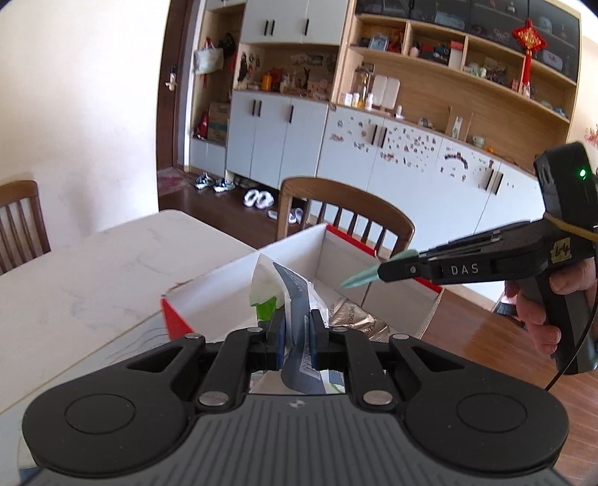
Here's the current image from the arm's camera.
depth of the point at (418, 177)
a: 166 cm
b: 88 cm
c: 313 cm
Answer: a: 166 cm
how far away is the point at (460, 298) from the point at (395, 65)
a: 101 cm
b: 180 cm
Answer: b: 180 cm
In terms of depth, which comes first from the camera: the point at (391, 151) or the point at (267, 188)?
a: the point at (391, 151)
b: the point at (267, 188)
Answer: a: the point at (391, 151)
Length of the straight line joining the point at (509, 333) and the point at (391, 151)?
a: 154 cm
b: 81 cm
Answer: a: 154 cm
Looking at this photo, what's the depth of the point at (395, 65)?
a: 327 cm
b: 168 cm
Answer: b: 168 cm
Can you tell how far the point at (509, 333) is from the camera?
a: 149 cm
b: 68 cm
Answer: a: 149 cm
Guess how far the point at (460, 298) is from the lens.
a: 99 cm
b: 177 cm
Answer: b: 177 cm
